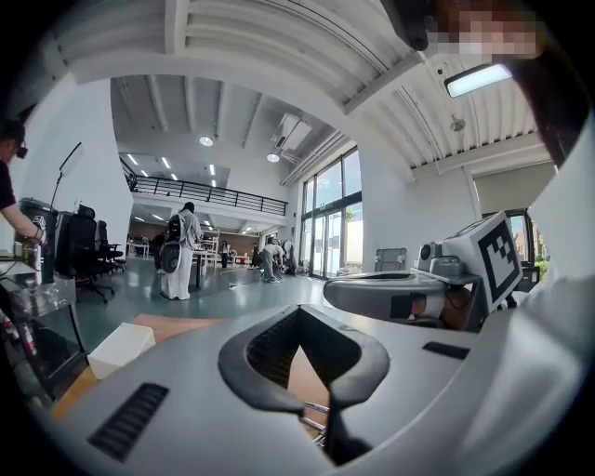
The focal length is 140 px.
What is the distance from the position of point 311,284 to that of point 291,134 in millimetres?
5265

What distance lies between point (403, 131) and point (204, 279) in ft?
16.522

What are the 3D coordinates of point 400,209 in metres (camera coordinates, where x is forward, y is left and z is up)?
(2.529, -2.135, 0.587)

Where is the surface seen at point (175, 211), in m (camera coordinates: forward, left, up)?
(4.605, 5.013, 1.070)

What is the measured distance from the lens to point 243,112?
13.427 feet

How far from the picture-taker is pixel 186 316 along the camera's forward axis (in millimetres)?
1303

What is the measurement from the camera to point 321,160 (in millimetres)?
5037

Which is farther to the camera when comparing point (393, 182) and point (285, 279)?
point (285, 279)

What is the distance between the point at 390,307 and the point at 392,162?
2649 millimetres

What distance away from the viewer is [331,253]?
4766 millimetres

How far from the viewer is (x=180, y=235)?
1.699m

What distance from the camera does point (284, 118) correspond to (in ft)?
12.465

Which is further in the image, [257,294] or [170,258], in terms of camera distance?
[257,294]

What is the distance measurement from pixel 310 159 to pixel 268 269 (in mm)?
4569

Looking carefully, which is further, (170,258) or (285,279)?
(285,279)

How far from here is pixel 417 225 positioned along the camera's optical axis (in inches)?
86.53

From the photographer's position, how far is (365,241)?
3218 millimetres
